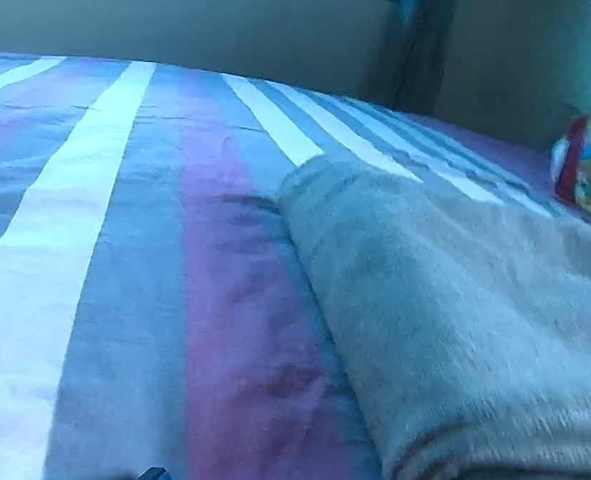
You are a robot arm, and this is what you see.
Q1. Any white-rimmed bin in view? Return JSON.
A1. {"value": false}

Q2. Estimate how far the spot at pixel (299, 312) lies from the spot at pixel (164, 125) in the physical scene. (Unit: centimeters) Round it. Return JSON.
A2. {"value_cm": 36}

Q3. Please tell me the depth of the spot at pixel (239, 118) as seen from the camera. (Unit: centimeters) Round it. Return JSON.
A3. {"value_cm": 65}

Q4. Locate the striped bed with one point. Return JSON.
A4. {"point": [19, 263]}

